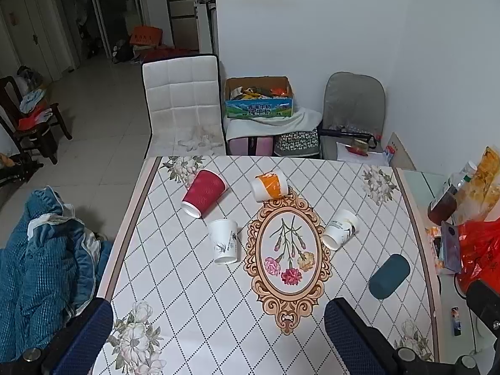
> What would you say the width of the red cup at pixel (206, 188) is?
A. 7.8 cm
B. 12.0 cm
A
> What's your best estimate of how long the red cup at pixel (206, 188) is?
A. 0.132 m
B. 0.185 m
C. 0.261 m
A
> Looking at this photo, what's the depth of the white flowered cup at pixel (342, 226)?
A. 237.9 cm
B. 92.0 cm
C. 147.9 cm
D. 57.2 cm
D
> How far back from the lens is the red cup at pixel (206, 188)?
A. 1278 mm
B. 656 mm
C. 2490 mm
B
